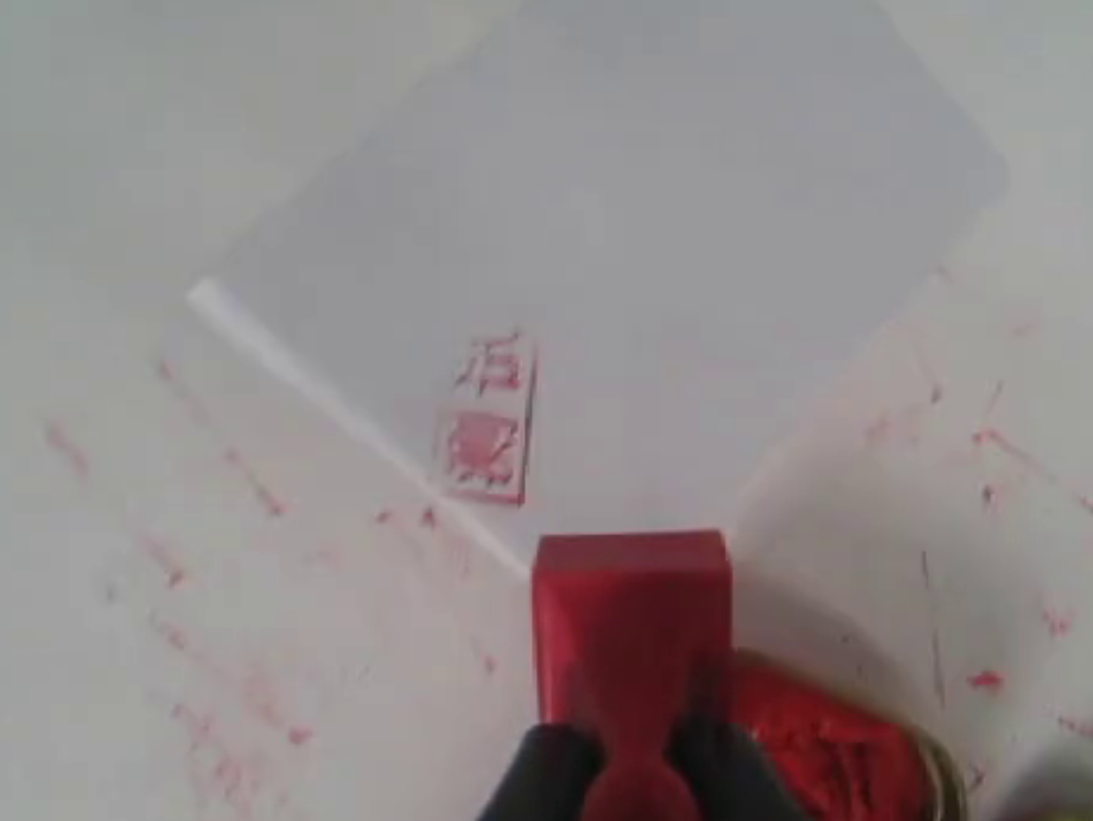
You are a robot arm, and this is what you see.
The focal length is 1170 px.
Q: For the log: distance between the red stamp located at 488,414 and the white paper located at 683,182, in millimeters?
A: About 69 mm
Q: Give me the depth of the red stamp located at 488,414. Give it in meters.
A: About 0.247 m
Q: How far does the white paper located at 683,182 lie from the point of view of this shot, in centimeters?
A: About 26.2 cm
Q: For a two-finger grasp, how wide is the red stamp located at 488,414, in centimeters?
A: About 1.8 cm
